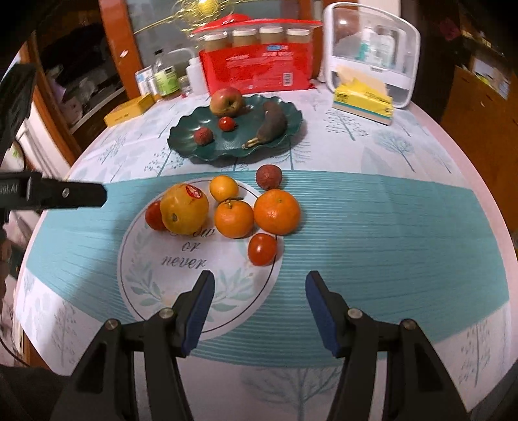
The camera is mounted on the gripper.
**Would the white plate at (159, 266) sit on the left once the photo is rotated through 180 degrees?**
No

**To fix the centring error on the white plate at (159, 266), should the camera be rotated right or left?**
Left

